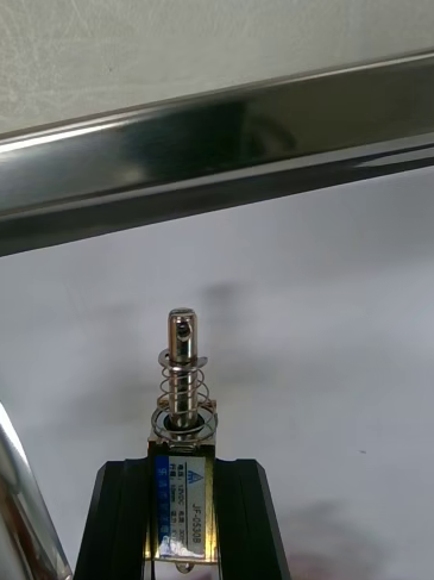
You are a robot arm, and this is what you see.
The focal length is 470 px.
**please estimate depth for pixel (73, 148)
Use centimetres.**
6.8 cm

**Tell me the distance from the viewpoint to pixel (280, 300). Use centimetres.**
11.2 cm

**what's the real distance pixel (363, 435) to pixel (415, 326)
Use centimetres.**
3.4 cm

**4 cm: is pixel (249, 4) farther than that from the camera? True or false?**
true

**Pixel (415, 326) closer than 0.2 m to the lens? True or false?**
true

